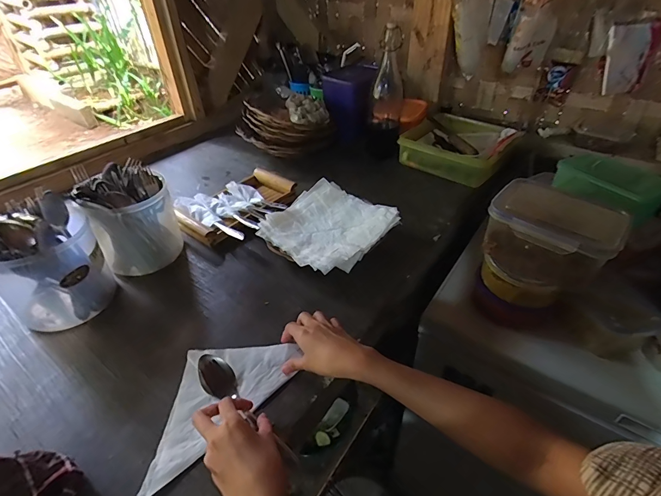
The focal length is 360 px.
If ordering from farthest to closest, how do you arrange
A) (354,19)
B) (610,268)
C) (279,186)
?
(354,19), (279,186), (610,268)

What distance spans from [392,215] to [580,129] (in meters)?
0.568

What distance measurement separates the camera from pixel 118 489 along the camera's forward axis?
0.383m

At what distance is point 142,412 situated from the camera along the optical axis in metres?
0.446

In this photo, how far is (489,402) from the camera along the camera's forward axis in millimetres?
371

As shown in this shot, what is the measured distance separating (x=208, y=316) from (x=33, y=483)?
261 mm

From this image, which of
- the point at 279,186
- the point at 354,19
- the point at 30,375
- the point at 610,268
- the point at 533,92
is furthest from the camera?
the point at 354,19

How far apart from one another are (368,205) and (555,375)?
0.437m

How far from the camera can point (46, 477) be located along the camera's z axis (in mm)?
373

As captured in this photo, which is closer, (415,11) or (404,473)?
(415,11)

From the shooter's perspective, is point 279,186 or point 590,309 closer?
point 590,309

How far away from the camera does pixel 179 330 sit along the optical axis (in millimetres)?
540

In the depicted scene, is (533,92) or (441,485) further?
(441,485)

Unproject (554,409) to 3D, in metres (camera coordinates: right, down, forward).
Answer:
(0.380, 0.274, 0.619)

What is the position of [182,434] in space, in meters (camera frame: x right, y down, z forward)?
(-0.171, 0.215, 0.421)

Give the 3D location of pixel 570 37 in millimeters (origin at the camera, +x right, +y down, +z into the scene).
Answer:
(592, -518, 899)

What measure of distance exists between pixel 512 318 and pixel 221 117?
3.086 ft

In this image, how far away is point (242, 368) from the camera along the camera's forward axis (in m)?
0.486

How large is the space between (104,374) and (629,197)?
33.02 inches

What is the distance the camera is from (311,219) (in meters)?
0.720

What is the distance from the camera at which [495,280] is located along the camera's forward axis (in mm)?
621

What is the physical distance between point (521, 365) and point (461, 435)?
301 mm

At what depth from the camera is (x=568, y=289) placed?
55.7 centimetres
